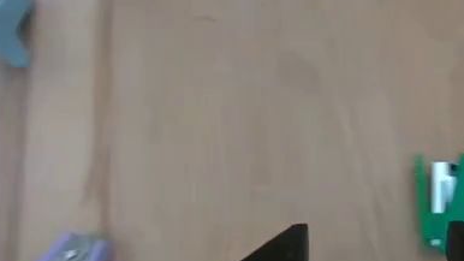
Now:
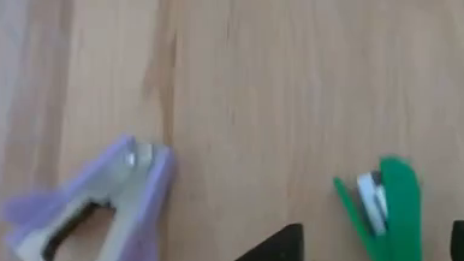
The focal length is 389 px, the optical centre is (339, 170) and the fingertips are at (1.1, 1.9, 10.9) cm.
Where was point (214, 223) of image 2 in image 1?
out of view
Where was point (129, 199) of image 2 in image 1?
out of view
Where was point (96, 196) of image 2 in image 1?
out of view
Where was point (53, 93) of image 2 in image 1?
[12, 205]
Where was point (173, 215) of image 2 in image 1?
out of view
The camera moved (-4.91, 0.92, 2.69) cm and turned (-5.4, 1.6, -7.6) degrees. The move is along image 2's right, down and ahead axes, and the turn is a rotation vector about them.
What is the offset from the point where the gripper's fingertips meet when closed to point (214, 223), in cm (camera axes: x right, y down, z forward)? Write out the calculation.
In image 1: out of view, so can't triangulate
Depth by eye ≈ 14.5 cm
Right of the camera = (x - centre x) · depth / focal length = (214 - 339) · 14.5 / 389 = -4.7 cm
Down from the camera = (y - centre y) · depth / focal length = (223 - 170) · 14.5 / 389 = 2.0 cm
From the fingertips = (right, down, depth) - fingertips = (-4.7, 2.0, 14.5) - (1.1, 1.9, 10.9) = (-5.8, 0.1, 3.6) cm
Would closing now pinch that exact spot? no
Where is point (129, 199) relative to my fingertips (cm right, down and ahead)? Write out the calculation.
In image 1: out of view, so can't triangulate
Depth by eye ≈ 13.6 cm
Right of the camera = (x - centre x) · depth / focal length = (129 - 339) · 13.6 / 389 = -7.3 cm
Down from the camera = (y - centre y) · depth / focal length = (199 - 170) · 13.6 / 389 = 1.0 cm
From the fingertips = (right, down, depth) - fingertips = (-7.3, 1.0, 13.6) - (1.1, 1.9, 10.9) = (-8.4, -0.9, 2.7) cm
Would closing now pinch that exact spot? no
